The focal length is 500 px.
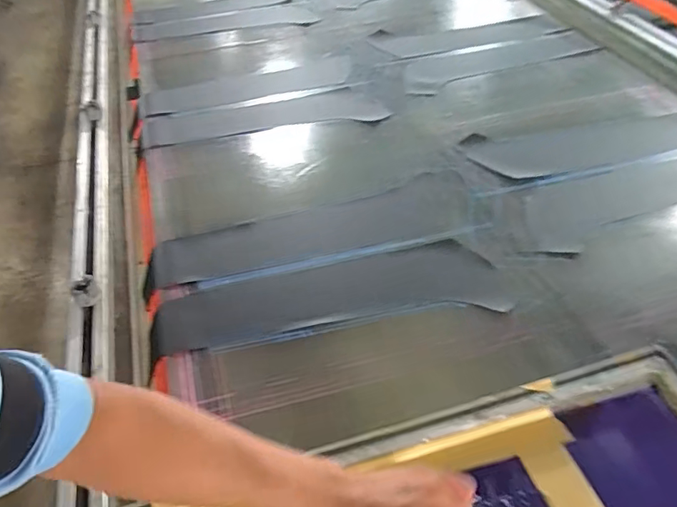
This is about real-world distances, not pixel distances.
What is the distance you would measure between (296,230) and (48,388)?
1.862 feet

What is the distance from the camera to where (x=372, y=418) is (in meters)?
0.635

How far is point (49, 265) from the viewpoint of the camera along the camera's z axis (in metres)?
1.820

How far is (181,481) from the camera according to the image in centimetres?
36.0

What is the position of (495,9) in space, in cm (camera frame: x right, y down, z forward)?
(48.6, -77.3, 163.6)

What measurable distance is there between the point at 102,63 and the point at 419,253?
3.129ft

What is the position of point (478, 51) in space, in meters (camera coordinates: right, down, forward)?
(0.348, -0.513, 1.308)

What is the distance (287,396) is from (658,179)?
0.738 metres

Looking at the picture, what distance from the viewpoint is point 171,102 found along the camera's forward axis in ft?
3.681

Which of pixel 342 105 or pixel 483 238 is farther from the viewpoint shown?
pixel 342 105

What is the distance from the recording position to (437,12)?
1.626 metres

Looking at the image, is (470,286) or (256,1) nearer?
(470,286)

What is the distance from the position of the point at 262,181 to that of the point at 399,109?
0.382 m

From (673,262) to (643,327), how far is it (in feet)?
0.476

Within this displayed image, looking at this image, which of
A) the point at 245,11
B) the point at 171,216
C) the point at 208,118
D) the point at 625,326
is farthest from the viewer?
the point at 245,11

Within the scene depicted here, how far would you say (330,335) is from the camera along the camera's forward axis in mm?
701

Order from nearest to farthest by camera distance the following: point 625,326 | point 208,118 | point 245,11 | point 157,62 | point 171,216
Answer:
1. point 625,326
2. point 171,216
3. point 208,118
4. point 157,62
5. point 245,11

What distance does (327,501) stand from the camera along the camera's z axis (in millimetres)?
387

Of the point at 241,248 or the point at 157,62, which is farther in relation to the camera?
the point at 157,62

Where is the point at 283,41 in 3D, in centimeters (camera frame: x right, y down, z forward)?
(-15.3, -57.6, 134.3)

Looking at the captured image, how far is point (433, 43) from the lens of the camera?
4.284ft

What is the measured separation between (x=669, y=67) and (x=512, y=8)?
59.2cm

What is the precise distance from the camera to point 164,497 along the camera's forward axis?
14.18 inches
